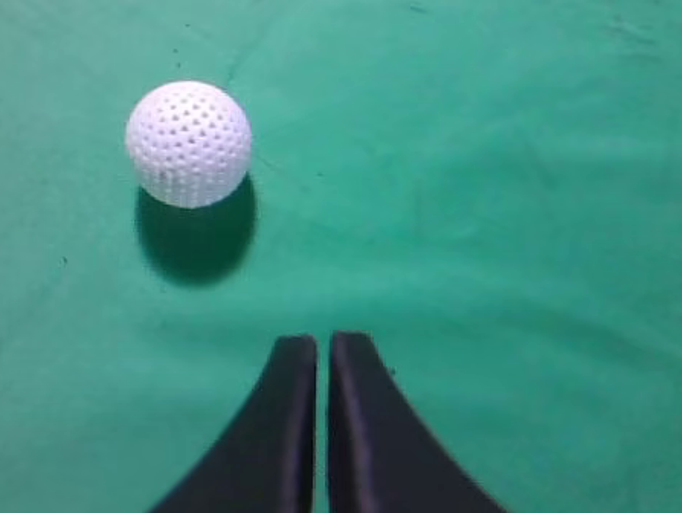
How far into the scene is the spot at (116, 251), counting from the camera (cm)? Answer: 25.0
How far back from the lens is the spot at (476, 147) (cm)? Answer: 26.6
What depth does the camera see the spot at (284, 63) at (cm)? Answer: 26.7
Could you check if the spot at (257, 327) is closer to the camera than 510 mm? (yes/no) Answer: yes
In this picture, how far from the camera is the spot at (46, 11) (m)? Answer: 0.265
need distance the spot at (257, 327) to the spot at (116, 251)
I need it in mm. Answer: 54
